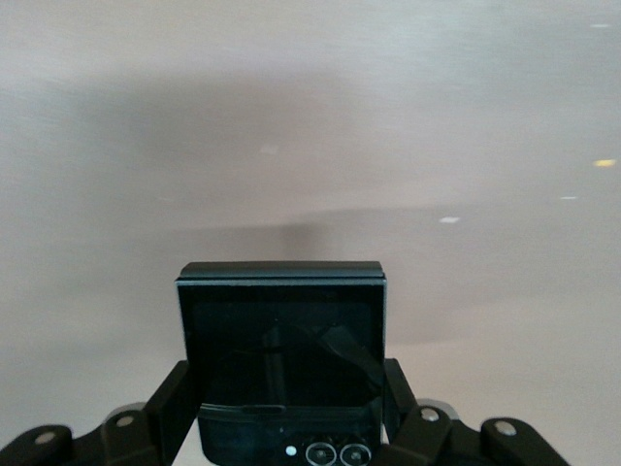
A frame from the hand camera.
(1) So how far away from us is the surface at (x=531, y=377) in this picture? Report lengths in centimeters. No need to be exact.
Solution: Approximately 24 cm
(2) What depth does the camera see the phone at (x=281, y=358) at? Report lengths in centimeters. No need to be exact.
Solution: Approximately 13 cm
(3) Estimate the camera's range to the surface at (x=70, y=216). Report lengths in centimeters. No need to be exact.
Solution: Approximately 19 cm
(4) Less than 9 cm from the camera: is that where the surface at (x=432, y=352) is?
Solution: Nope
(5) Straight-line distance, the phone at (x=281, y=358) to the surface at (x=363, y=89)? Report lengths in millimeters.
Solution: Approximately 121 mm
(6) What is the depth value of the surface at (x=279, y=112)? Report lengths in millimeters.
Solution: Approximately 173 mm
